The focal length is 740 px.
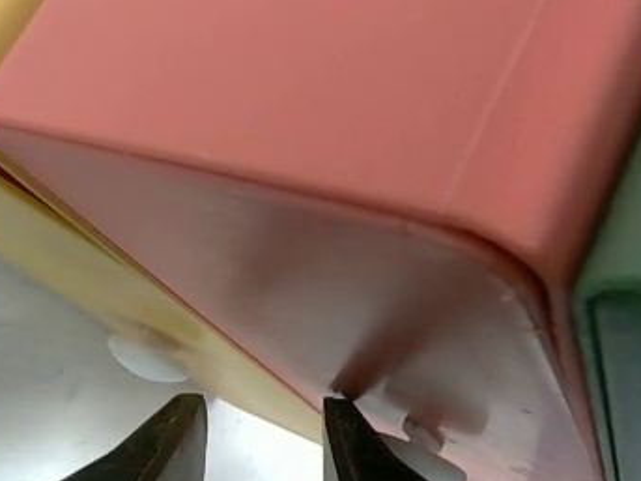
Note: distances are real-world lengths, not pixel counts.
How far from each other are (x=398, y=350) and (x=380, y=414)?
5.1cm

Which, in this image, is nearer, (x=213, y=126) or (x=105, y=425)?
(x=213, y=126)

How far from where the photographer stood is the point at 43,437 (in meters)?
0.20

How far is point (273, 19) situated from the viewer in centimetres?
7.0

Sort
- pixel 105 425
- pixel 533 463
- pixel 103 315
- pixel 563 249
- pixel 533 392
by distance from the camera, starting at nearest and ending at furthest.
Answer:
pixel 563 249 < pixel 533 392 < pixel 533 463 < pixel 103 315 < pixel 105 425

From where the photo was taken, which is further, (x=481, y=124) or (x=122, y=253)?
(x=122, y=253)

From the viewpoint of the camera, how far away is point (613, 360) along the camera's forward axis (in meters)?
0.06

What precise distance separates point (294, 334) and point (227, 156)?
50mm

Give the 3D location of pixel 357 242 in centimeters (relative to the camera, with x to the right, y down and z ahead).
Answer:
(0.3, 0.0, 6.3)

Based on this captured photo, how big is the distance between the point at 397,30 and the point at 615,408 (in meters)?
0.04

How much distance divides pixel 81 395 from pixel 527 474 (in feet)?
0.46

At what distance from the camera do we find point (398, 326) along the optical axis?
80 millimetres

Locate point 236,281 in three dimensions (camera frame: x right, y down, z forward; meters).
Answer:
(-0.011, 0.005, 0.095)

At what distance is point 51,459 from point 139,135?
16.9cm

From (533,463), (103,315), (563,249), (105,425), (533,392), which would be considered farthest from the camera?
(105,425)

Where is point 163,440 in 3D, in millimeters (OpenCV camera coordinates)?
(-25, 31, 111)

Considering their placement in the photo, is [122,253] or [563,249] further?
[122,253]

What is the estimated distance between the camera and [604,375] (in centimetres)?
6.6

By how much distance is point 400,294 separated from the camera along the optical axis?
7.0 cm

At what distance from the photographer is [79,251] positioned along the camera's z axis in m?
0.12

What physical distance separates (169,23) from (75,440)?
0.17 meters

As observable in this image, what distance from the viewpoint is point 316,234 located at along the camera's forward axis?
6.6cm

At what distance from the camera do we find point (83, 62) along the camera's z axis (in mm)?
80
